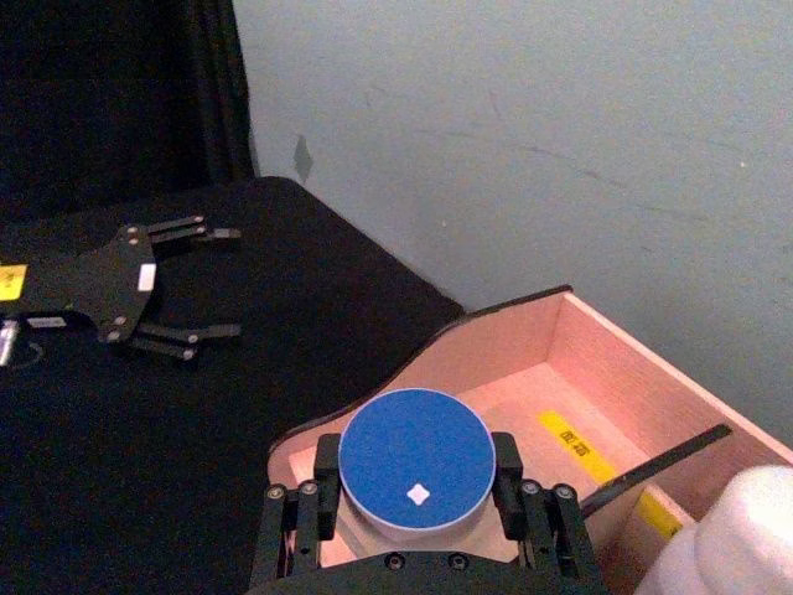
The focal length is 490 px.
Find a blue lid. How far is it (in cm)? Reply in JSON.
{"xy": [416, 453], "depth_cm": 14.4}
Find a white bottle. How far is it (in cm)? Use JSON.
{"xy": [736, 552], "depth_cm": 11.5}
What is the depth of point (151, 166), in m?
0.831
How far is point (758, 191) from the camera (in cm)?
25.3
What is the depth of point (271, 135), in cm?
82.2
